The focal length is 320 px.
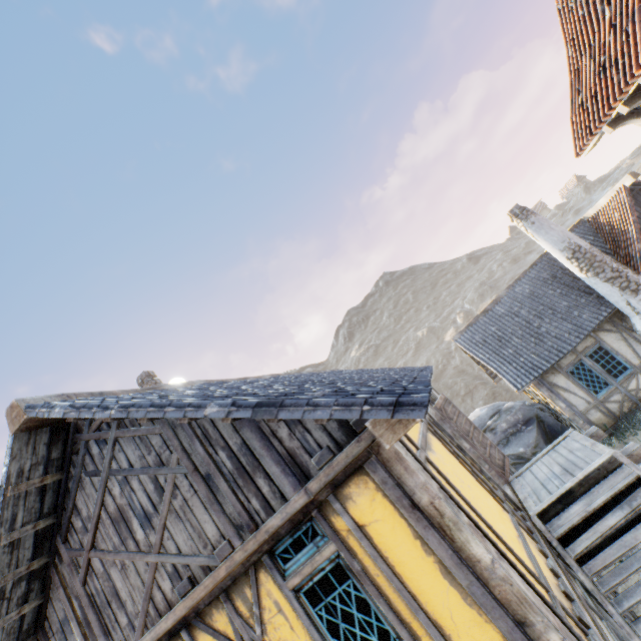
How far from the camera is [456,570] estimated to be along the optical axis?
2922 mm

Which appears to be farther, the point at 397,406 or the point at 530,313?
the point at 530,313

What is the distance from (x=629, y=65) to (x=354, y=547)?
7399 mm

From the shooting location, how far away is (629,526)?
510 cm

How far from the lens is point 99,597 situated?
3918 millimetres

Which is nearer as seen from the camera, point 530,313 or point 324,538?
point 324,538

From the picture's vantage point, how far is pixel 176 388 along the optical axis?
231 inches

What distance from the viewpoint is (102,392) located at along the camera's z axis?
478 centimetres

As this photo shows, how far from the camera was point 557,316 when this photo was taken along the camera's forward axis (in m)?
12.8

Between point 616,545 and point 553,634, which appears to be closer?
point 553,634

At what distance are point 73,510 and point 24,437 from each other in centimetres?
119

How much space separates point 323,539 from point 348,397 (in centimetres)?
176

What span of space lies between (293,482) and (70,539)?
132 inches

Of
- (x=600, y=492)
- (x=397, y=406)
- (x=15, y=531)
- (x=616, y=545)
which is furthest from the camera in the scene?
(x=600, y=492)

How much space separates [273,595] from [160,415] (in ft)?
7.70

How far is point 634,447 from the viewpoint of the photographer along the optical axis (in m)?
5.30

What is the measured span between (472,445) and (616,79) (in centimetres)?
716

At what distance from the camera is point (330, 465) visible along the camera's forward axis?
3133 millimetres

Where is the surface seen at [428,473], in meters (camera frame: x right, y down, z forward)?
(1.14, 1.62, 3.39)

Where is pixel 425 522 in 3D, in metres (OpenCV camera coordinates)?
(1.00, 1.92, 3.05)

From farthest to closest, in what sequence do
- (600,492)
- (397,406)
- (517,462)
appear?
(517,462), (600,492), (397,406)

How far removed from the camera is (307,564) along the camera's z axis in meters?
3.37

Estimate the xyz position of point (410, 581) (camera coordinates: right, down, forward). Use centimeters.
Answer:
(86, 249, 306)
